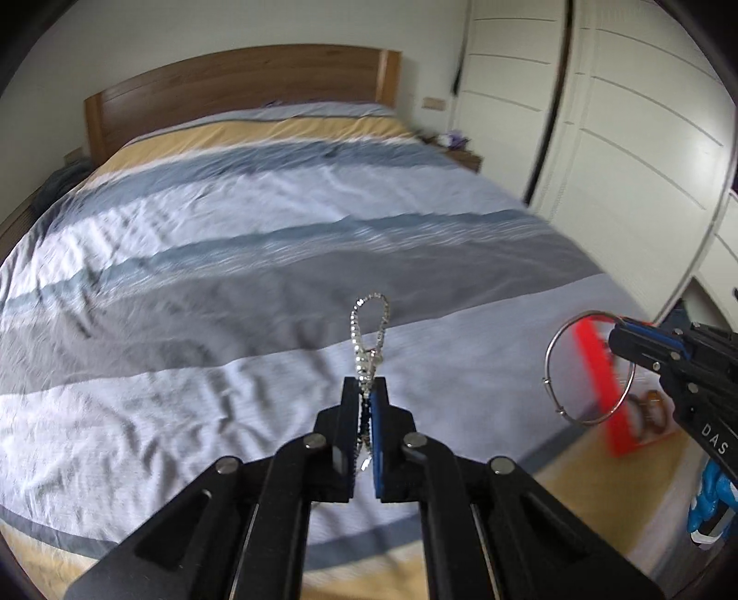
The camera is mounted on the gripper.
Prompt: the camera and the spot at pixel x=548, y=232 more than 34 inches apart? Return JSON.
Response: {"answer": false}

Prompt: Which one is farther, camera-wise: the spot at pixel x=201, y=131 or the spot at pixel x=202, y=236? Return JSON.
Response: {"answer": "spot at pixel x=201, y=131"}

Prompt: I'd like the distance from the camera to the spot at pixel x=162, y=228. Measure in inches. Return JSON.
Response: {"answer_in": 16.9}

Prompt: The spot at pixel x=499, y=200 vs the spot at pixel x=428, y=106: is the first one nearer the camera? Return JSON.
Response: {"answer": true}

Prompt: What's the 3D distance the spot at pixel x=548, y=232 to the spot at pixel x=268, y=431, in inches? Return JSON.
Response: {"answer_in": 26.7}

Prompt: What depth would a depth sensor at the camera report for the spot at pixel x=268, y=431, in inches? Return JSON.
Response: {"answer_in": 8.4}

Prompt: Between the spot at pixel x=162, y=228 and the spot at pixel x=202, y=236, what's the distance, in inches? Return JSON.
Response: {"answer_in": 4.8}

Prompt: What's the straight distance from the spot at pixel x=201, y=131 over to the spot at pixel x=499, y=200, in inches? Return JSON.
Response: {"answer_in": 44.7}

